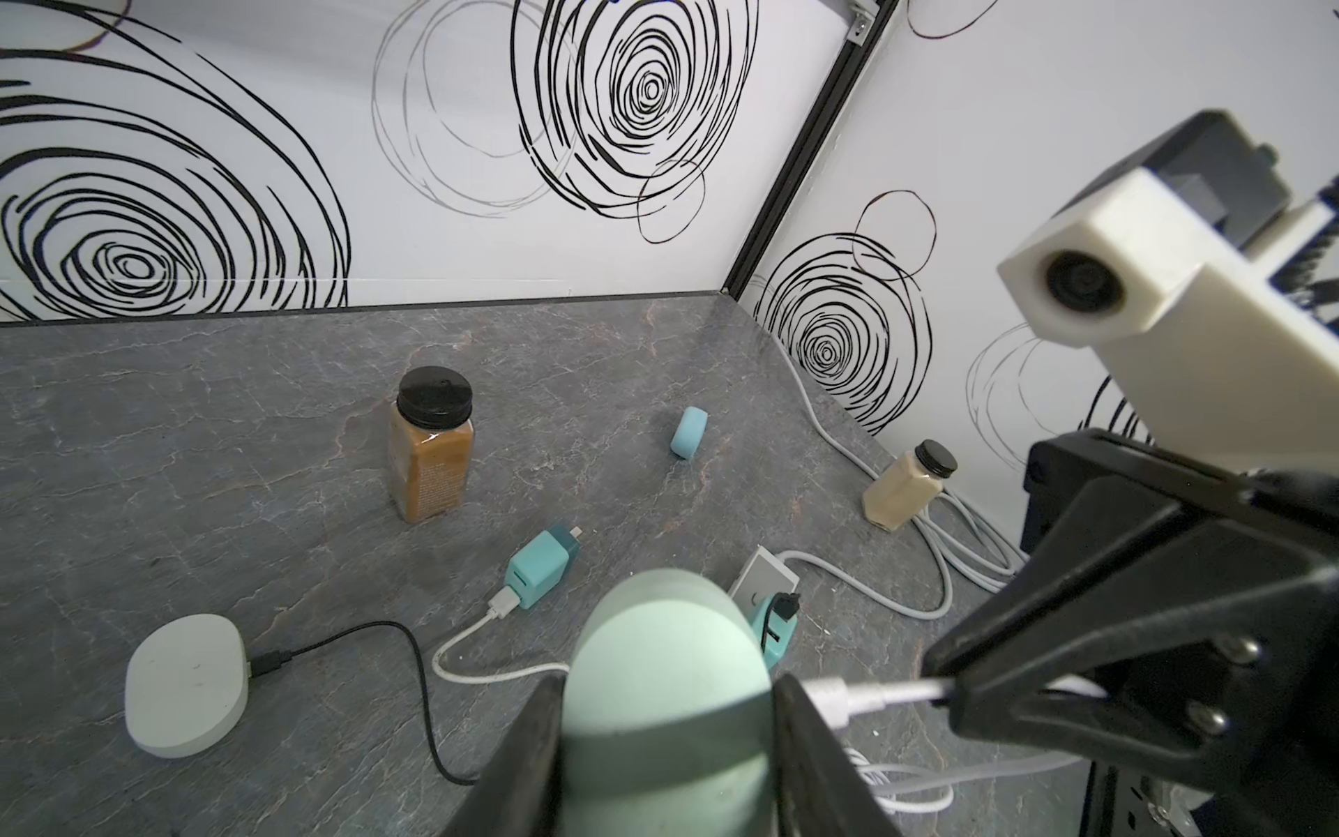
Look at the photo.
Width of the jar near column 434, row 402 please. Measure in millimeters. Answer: 51 mm
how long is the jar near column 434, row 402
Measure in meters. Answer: 0.107 m
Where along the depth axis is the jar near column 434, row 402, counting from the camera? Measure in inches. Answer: 11.3 in
